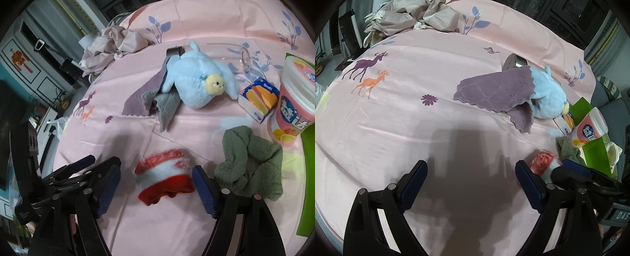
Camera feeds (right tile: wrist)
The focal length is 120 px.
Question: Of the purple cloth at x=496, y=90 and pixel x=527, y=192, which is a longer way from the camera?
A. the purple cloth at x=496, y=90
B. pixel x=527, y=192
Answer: A

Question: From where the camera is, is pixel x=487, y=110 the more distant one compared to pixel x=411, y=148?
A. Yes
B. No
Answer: A

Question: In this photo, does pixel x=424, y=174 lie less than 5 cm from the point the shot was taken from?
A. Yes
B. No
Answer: B

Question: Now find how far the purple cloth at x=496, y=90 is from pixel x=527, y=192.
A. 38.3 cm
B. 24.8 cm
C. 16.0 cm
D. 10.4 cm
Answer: C

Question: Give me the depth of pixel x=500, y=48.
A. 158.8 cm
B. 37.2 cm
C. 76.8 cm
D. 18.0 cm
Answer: B

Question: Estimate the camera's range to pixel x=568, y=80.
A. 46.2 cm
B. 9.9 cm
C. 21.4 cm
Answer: A

